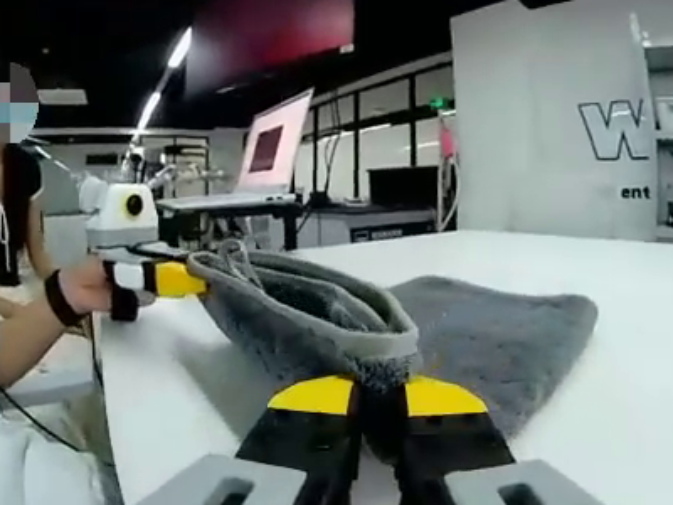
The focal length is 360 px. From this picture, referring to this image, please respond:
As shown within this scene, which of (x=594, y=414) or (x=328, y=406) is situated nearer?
(x=328, y=406)

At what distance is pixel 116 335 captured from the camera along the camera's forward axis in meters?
0.38

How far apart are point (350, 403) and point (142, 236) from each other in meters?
0.32

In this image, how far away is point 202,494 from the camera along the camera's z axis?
54 millimetres

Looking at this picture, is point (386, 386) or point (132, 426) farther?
point (132, 426)

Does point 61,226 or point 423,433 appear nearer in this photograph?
point 423,433

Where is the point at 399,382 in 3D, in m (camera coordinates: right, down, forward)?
(0.019, 0.042, 0.107)

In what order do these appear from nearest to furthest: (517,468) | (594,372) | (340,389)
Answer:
(517,468) → (340,389) → (594,372)

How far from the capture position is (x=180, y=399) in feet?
0.82

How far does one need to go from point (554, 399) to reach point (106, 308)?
411mm

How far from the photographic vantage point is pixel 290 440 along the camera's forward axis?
3.01 inches

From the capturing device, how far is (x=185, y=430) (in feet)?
0.68

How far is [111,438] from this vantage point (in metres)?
0.18

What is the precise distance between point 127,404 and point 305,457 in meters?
0.24

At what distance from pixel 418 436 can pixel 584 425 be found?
19.0cm

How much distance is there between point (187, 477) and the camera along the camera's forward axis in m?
0.06

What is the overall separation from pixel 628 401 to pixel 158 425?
33.9cm

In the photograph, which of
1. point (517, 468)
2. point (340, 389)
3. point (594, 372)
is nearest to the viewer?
point (517, 468)

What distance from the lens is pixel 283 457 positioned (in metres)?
0.07

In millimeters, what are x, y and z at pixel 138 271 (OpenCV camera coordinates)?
(-182, 22, 291)

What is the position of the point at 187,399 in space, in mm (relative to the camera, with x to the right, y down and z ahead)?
(-121, 121, 253)

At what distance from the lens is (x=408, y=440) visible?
75 mm

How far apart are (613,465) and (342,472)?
0.18 m
